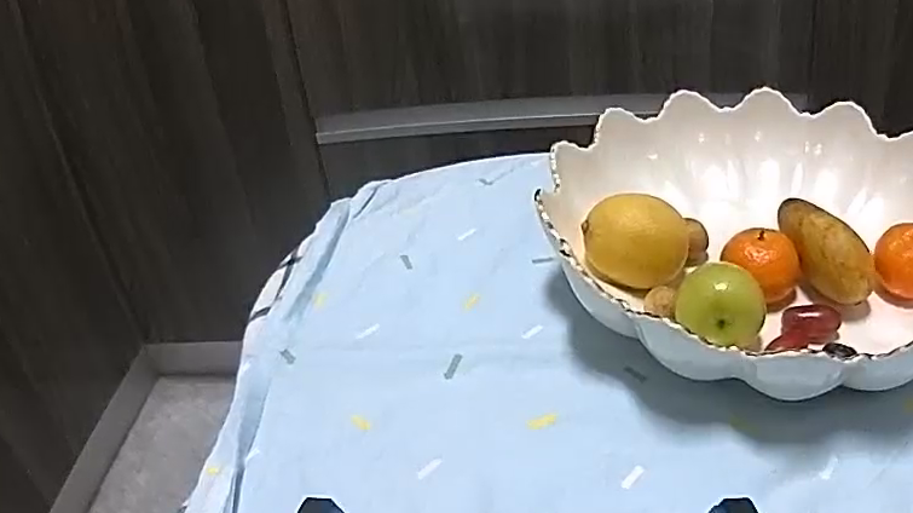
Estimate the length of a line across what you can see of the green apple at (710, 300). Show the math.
True size ≈ 4.7 cm
Edge pixels: (677, 292), (764, 314)
Size in pixels = √((764 − 677)² + (314 − 292)²) = 90 px
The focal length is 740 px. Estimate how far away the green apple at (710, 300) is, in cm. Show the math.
Distance from the camera = focal length × true size ÷ size in pixels = 740 × 4.7 ÷ 90 = 38.6 cm
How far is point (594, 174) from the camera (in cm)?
46.7
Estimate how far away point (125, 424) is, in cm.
101.6
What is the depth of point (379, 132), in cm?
83.5
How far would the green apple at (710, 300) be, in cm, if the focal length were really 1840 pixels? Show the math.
Distance from the camera = focal length × true size ÷ size in pixels = 1840 × 4.7 ÷ 90 = 96.1 cm
